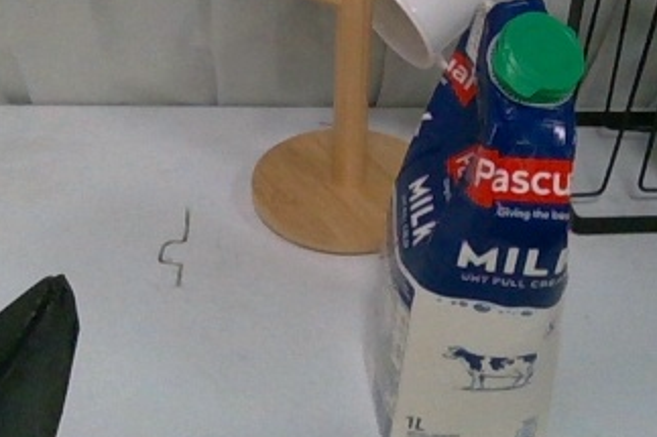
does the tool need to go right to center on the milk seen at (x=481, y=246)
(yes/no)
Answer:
Yes
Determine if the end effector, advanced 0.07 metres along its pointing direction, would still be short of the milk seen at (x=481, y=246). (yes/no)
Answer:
Yes
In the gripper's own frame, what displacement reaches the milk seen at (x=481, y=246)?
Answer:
0.050 metres right; 0.120 metres down; 0.153 metres forward
